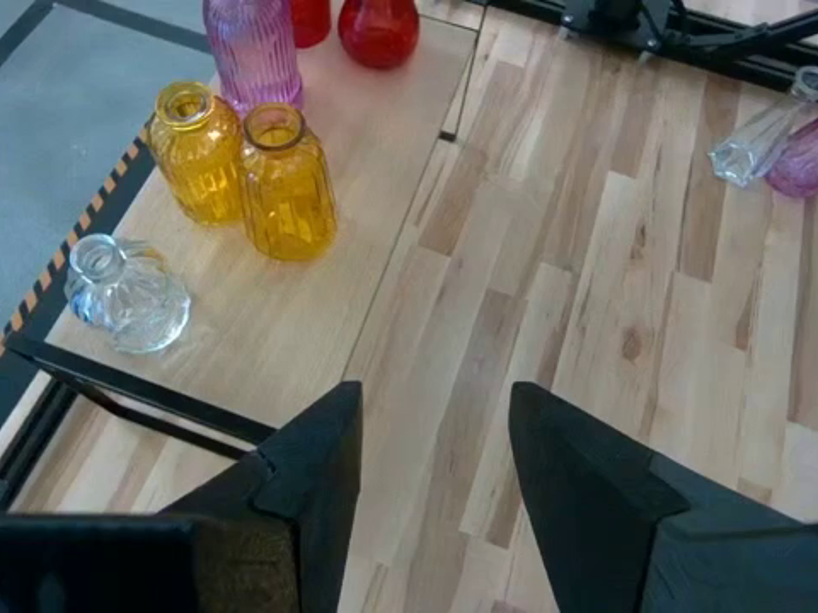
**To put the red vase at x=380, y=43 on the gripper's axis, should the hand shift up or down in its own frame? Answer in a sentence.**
For pointing at the red vase at x=380, y=43, the required vertical shift in gripper coordinates is up.

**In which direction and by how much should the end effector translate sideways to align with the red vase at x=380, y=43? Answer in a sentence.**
Centering the tool tip on the red vase at x=380, y=43 calls for a sideways translation of 0.022m left.

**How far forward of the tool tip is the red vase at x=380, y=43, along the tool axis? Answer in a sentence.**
Counting only the direction the gripper points, the red vase at x=380, y=43 is ahead of the jaw tips by 0.404m.

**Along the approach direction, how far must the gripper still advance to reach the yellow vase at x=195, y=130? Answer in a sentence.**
The along-axis distance from the fingertips to the yellow vase at x=195, y=130 works out to 0.252m.

